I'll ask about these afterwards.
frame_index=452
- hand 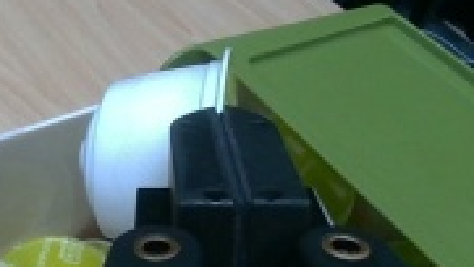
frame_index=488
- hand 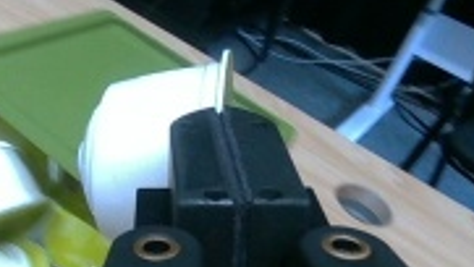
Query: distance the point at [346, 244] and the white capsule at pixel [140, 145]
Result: Approximately 2.6 inches.
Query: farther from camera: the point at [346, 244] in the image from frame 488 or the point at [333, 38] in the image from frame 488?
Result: Farther: the point at [333, 38] in the image from frame 488
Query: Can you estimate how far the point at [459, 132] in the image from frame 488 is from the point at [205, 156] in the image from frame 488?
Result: Looks like 41.7 inches.
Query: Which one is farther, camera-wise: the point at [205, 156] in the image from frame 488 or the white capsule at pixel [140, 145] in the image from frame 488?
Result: The more distant is the white capsule at pixel [140, 145] in the image from frame 488.
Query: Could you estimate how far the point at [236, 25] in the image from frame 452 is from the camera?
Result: Looks like 19.1 inches.
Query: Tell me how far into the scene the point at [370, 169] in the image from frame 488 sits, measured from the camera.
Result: Estimated at 21.4 inches.
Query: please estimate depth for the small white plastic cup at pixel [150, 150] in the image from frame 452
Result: That's 5.1 inches.
